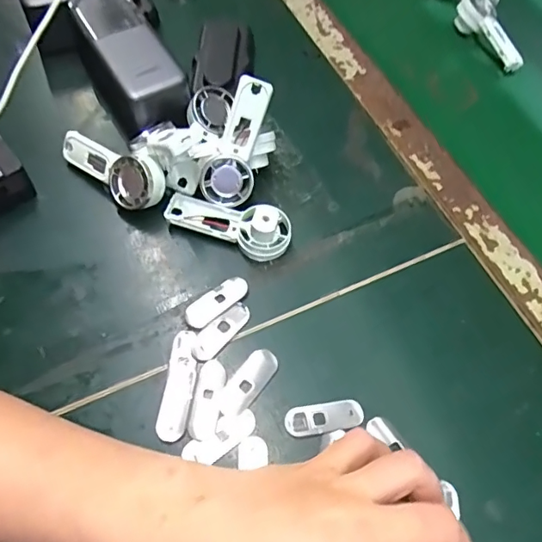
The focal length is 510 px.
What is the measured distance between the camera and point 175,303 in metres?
0.360

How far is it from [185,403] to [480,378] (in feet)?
0.641

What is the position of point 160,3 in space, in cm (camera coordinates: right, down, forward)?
(-11.9, -28.9, 54.6)

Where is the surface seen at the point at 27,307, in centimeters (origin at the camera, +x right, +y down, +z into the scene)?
(-16.5, 2.5, 34.5)

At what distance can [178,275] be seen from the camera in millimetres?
369

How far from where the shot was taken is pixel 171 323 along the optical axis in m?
0.352

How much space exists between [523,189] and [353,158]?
0.159m

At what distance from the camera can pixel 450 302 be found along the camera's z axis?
36.4 centimetres

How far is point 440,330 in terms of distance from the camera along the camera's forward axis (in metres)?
0.352

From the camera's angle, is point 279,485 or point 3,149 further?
point 3,149

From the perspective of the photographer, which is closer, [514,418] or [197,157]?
[514,418]

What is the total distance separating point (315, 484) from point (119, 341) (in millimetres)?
165

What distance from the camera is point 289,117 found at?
1.504ft

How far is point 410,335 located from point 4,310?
0.278 m

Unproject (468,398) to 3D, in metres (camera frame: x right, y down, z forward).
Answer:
(0.129, 0.084, 0.332)

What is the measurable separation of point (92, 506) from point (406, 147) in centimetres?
36.3

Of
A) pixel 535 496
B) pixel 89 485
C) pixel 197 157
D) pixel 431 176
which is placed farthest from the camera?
pixel 431 176

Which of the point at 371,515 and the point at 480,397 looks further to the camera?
the point at 480,397

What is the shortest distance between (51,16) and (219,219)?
231 mm

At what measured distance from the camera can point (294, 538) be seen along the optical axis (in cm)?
22.4

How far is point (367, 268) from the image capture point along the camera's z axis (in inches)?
15.02

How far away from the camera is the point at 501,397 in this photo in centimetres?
33.4

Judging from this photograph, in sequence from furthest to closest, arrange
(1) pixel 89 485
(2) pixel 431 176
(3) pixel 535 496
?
1. (2) pixel 431 176
2. (3) pixel 535 496
3. (1) pixel 89 485
